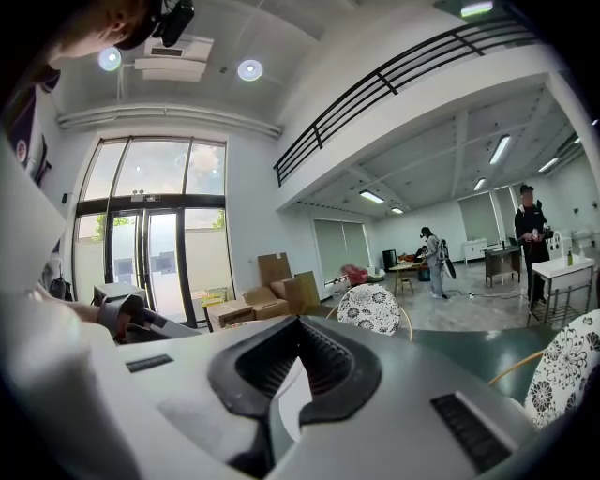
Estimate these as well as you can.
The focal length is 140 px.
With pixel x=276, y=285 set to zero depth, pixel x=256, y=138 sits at 0.86m.
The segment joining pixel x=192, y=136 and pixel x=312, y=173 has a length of 3.26m.
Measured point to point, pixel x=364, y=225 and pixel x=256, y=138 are 5.13m apart.
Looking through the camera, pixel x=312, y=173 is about 2.27m away.
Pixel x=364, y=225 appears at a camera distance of 5.77m.
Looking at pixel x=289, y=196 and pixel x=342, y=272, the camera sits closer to pixel x=289, y=196.
